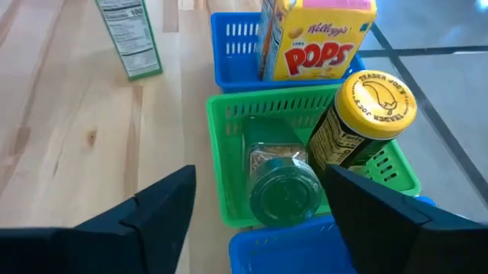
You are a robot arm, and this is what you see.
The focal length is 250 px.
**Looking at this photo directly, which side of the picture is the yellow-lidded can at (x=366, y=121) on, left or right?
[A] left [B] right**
[B]

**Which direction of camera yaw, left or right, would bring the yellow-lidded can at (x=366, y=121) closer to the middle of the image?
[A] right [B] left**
[A]

